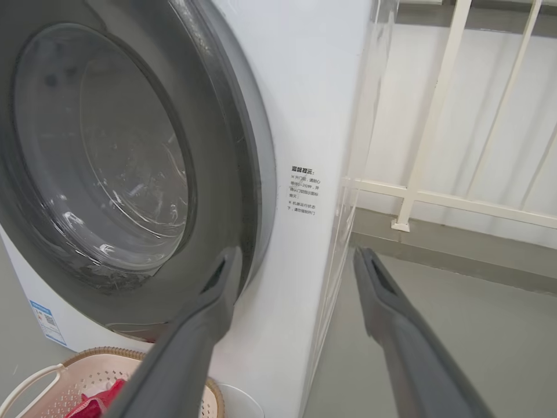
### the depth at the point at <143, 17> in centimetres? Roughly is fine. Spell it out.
twenty-five centimetres

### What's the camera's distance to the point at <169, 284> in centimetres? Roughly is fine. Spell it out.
thirty-seven centimetres

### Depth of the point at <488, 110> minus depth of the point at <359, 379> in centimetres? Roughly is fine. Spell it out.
forty-four centimetres

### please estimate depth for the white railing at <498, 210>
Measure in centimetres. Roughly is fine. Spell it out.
one hundred four centimetres

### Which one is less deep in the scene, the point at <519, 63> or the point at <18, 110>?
the point at <18, 110>

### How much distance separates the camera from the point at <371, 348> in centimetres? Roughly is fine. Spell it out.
seventy centimetres

